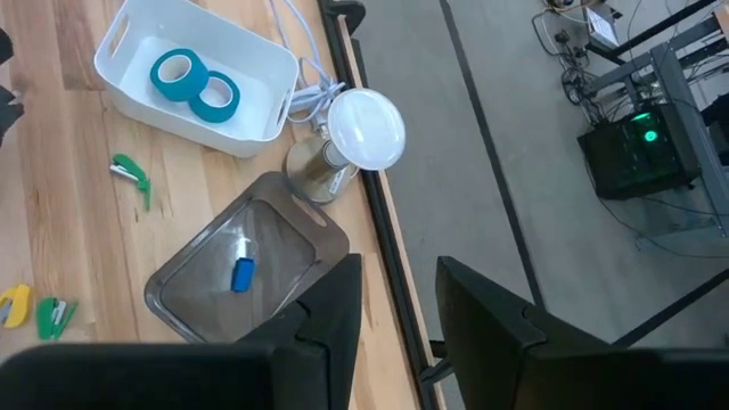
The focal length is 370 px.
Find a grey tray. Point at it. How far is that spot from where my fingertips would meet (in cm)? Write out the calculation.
Where the fingertips would meet: at (401, 269), depth ≈ 10.9 cm
Grey tray: at (300, 244), depth ≈ 50.4 cm
Forward = object depth - fingertip depth = 50.4 - 10.9 = 39.5 cm
Right of the fingertips ≈ -10.0 cm
Down from the fingertips ≈ 3.3 cm
Distance = √(forward² + right² + down²) = √(39.5² + (-10.0)² + 3.3²) = 40.9 cm
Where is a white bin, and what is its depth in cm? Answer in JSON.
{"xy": [168, 24], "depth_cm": 44.9}
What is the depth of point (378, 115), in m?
0.409
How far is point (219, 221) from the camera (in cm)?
45.8
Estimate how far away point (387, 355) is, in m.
0.528
